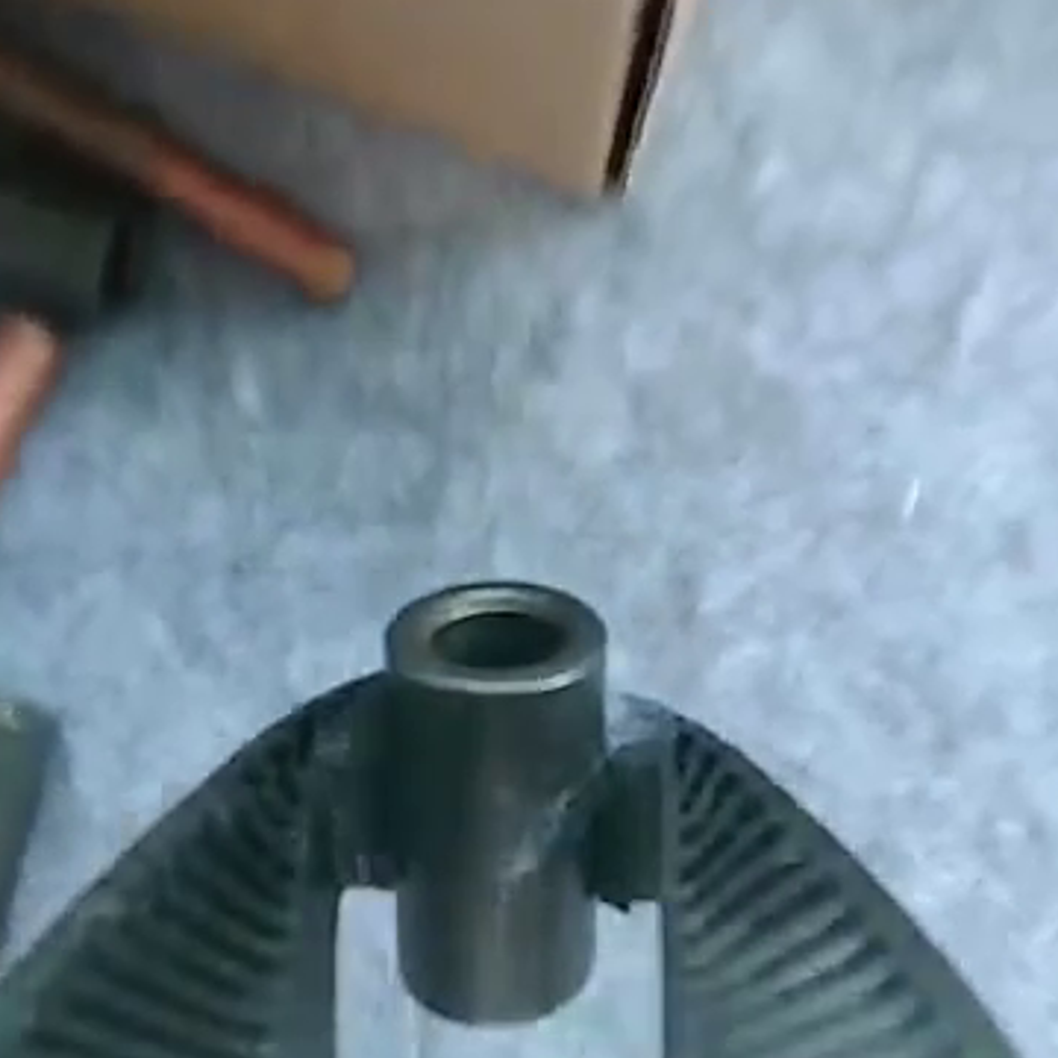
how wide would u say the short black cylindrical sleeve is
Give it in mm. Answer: 15 mm.
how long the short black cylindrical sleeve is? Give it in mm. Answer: 38 mm.
